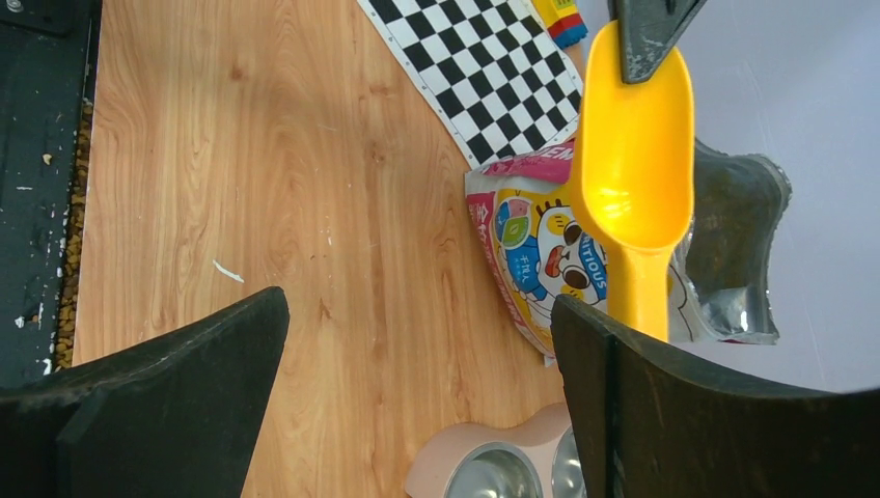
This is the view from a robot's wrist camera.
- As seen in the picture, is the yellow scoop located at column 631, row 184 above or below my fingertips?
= above
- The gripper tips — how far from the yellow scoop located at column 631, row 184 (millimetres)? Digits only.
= 143
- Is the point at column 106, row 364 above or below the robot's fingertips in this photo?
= below
